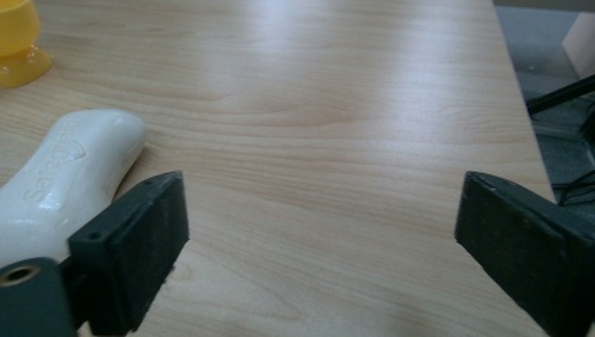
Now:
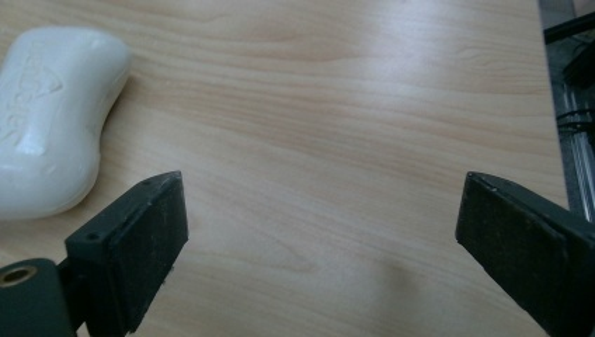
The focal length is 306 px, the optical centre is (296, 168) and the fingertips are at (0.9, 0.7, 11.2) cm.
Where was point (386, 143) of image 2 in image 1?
[375, 194]
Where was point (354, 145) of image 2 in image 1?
[344, 196]
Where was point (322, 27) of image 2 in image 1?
[315, 98]
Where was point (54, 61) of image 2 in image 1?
[82, 135]
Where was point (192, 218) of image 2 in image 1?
[188, 269]
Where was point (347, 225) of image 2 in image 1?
[336, 272]
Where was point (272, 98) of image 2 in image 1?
[268, 159]
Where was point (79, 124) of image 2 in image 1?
[95, 185]
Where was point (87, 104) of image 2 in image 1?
[104, 168]
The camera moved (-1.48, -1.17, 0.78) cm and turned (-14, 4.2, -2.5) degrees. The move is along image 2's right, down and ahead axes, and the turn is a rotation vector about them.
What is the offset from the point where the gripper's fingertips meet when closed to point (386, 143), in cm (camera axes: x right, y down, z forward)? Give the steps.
Match in image 1: (375, 194)
Lens distortion: small
Without the rotation = (375, 194) rotated by (14, -4.2, 2.5) degrees = (352, 122)
Parallax in x = 352 − 386 = -34 px
Pixels from centre = 352 − 296 = 56 px
Depth = (focal length × move right − pixels from centre × move ahead) / parallax = (306 × (-1.48) − 56 × 0.78) / (-34) = (-452.88 − 43.68) / (-34) = -496.56 / (-34) = 14.6 cm
Right of the camera = (x − centre x) × depth / focal length = (386 − 296) × 14.6 / 306 = 4.3 cm
Down from the camera = (y − centre y) × depth / focal length = (143 − 168) × 14.6 / 306 = -1.2 cm
From the fingertips = (right, down, depth) − fingertips = (4.3, -1.2, 14.6) − (0.9, 0.7, 11.2) = (3.4, -1.9, 3.4) cm
Would closing now pinch that exact spot? no
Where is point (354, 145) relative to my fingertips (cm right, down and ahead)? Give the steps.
Match in image 1: (344, 196)
Lens distortion: small
Without the rotation = (344, 196) rotated by (14, -4.2, 2.5) degrees = (322, 122)
Parallax in x = 322 − 354 = -32 px
Pixels from centre = 322 − 296 = 26 px
Depth = (focal length × move right − pixels from centre × move ahead) / parallax = (306 × (-1.48) − 26 × 0.78) / (-32) = (-452.88 − 20.28) / (-32) = -473.16 / (-32) = 14.8 cm
Right of the camera = (x − centre x) × depth / focal length = (354 − 296) × 14.8 / 306 = 2.8 cm
Down from the camera = (y − centre y) × depth / focal length = (145 − 168) × 14.8 / 306 = -1.1 cm
From the fingertips = (right, down, depth) − fingertips = (2.8, -1.1, 14.8) − (0.9, 0.7, 11.2) = (1.9, -1.8, 3.6) cm
Would closing now pinch that exact spot? no
